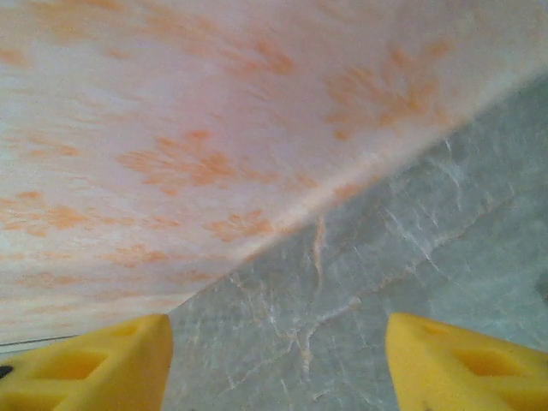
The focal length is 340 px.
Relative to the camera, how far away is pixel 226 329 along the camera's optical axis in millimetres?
340

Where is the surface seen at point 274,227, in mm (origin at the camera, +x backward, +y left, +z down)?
(-249, 2, 18)

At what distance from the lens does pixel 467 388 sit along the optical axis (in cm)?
5.7

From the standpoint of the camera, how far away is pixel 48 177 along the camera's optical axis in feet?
0.49

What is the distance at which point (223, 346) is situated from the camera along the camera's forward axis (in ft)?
1.12

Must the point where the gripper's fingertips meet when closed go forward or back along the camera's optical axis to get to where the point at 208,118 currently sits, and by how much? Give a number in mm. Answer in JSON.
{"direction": "forward", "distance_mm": 36}

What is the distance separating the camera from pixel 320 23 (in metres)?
0.10

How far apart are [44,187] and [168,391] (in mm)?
469

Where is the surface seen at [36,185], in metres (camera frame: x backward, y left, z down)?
(-0.154, 0.112, -0.008)

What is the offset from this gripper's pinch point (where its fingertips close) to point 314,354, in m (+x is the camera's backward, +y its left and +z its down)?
(-0.123, -0.024, 0.064)

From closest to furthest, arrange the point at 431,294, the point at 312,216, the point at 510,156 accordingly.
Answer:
the point at 510,156 < the point at 431,294 < the point at 312,216

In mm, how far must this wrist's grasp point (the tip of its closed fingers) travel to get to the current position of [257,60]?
82

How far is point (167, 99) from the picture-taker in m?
0.12

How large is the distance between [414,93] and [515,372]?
0.10 meters

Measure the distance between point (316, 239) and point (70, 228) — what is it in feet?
0.50

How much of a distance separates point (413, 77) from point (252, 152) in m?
0.07

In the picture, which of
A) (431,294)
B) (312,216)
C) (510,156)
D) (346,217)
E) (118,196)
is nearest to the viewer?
(510,156)

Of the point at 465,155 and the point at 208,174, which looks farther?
the point at 208,174

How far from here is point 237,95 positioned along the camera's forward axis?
0.12 meters

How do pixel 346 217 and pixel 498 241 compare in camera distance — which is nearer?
pixel 498 241

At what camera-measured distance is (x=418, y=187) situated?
15.9 centimetres

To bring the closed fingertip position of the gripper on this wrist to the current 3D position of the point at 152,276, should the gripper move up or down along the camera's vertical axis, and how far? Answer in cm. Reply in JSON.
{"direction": "down", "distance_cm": 3.9}

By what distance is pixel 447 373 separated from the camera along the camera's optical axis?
0.06 m

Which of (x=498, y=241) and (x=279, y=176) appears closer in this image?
(x=498, y=241)

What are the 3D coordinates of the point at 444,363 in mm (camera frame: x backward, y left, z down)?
(-64, -32, 31)

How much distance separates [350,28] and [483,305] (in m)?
0.11

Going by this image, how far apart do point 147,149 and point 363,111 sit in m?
0.09
